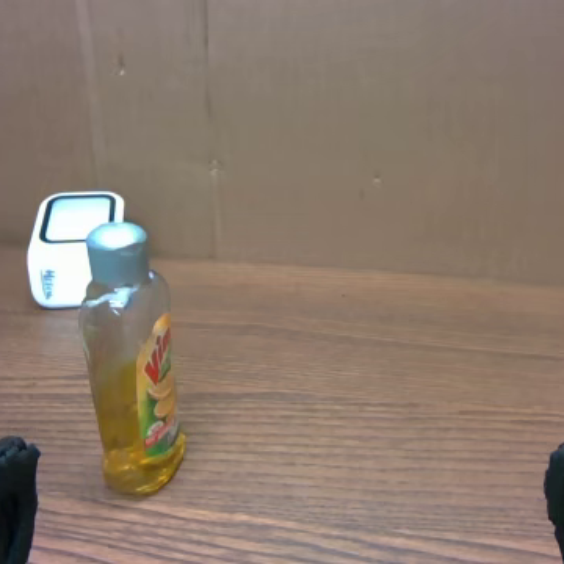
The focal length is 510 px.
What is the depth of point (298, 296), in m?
0.565
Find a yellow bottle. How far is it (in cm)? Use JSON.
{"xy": [126, 304], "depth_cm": 27.1}
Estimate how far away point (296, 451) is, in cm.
35.2
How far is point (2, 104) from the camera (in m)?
0.598
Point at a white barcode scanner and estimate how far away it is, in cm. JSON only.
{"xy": [74, 212], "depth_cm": 54.7}
